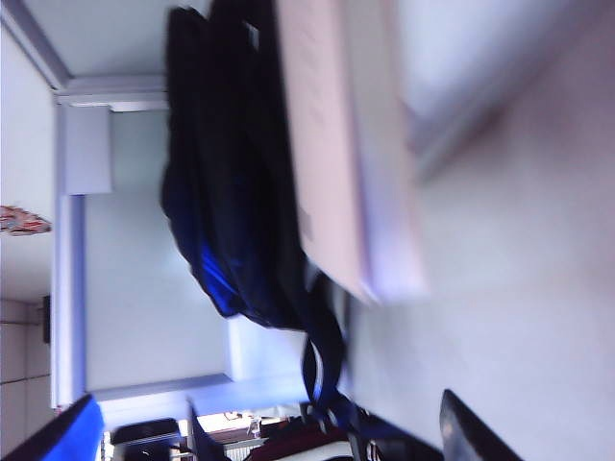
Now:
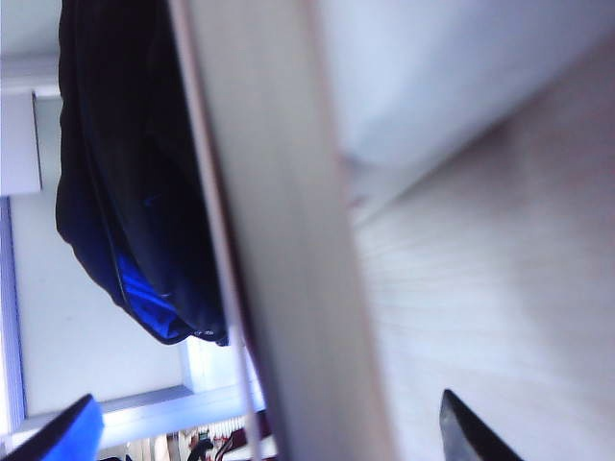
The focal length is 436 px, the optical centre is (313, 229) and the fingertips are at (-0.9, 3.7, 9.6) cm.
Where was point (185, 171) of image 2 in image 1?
[266, 160]
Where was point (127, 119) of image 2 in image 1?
[228, 117]
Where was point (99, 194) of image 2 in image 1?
[197, 176]
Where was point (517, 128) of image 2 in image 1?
[512, 113]
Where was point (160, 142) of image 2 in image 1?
[251, 136]
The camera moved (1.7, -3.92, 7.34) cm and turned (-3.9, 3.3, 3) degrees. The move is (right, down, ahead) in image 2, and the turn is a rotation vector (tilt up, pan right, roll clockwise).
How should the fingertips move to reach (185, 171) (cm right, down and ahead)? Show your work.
In image 1: (266, 160)
Lens distortion: small
With the camera's turn undone = (266, 160) rotated by (3.9, -3.3, -3) degrees = (235, 132)
Parallax in x = 235 - 185 = 50 px
Pixels from centre = 235 - 313 = -78 px
Depth = (focal length * move right - pixels from centre * move ahead) / parallax = (436 * 1.7 - (-78) * 7.34) / 50 = (741.2 - (-572.52)) / 50 = 1313.72 / 50 = 26.3 cm
Right of the camera = (x - centre x) * depth / focal length = (185 - 313) * 26.3 / 436 = -7.7 cm
Down from the camera = (y - centre y) * depth / focal length = (171 - 229) * 26.3 / 436 = -3.5 cm
From the fingertips = (right, down, depth) - fingertips = (-7.7, -3.5, 26.3) - (-0.9, 3.7, 9.6) = (-6.8, -7.2, 16.7) cm
Would closing now pinch that exact spot? no
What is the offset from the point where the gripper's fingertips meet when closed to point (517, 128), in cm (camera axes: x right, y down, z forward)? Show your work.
In image 1: (512, 113)
Lens distortion: small
With the camera's turn undone = (512, 113) rotated by (3.9, -3.3, -3) degrees = (479, 74)
Parallax in y = 74 - 128 = -54 px
Pixels from centre = 74 - 229 = -155 px
Depth = (focal length * move down - pixels from centre * move ahead) / parallax = (436 * (-3.92) - (-155) * 7.34) / (-54) = (-1709.12 - (-1137.7)) / (-54) = -571.42 / (-54) = 10.6 cm
Right of the camera = (x - centre x) * depth / focal length = (517 - 313) * 10.6 / 436 = 5.0 cm
Down from the camera = (y - centre y) * depth / focal length = (128 - 229) * 10.6 / 436 = -2.5 cm
From the fingertips = (right, down, depth) - fingertips = (5.0, -2.5, 10.6) - (-0.9, 3.7, 9.6) = (5.9, -6.2, 1.0) cm
Would closing now pinch that exact spot? no
